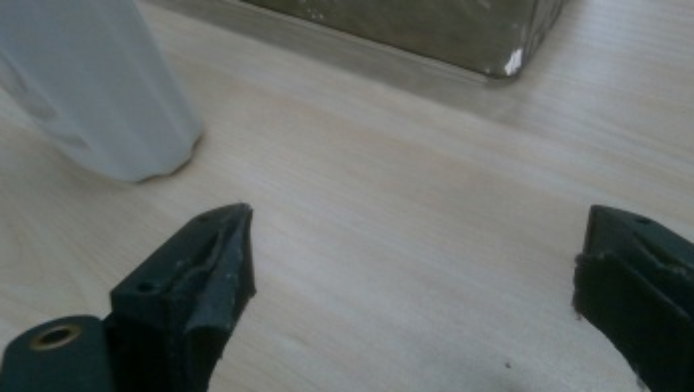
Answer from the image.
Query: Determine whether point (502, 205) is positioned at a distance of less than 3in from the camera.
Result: No
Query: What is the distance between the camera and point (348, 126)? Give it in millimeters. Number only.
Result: 204
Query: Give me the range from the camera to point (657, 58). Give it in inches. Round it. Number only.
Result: 8
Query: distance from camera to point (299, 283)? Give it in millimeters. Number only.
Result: 157
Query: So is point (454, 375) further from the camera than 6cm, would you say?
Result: Yes
